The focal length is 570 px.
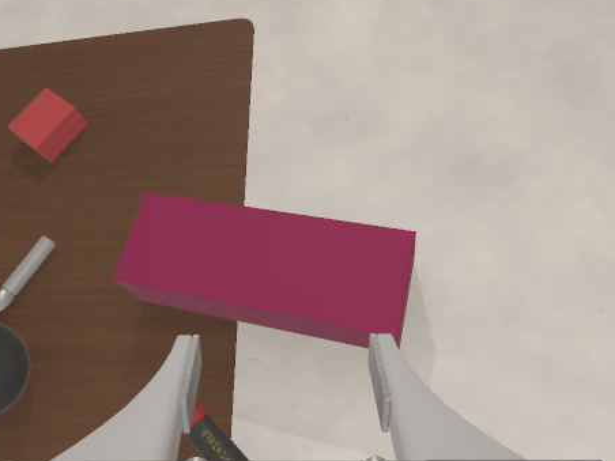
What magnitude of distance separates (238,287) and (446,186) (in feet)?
0.47

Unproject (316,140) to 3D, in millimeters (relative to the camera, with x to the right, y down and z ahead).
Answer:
(5, -59, 371)

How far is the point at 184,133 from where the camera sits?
1.270 feet

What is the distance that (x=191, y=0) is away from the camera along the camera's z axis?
17.28 inches

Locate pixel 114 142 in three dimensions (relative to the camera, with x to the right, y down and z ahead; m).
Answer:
(-0.137, -0.063, 0.393)

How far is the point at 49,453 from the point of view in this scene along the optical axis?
314 mm

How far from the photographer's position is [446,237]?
0.33 metres

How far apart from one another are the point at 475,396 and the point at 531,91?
19.1cm

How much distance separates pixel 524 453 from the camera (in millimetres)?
284

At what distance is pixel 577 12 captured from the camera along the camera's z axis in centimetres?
38.0

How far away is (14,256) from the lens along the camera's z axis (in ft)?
1.21

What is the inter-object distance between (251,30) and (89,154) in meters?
0.15

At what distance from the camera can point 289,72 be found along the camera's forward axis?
0.40 m
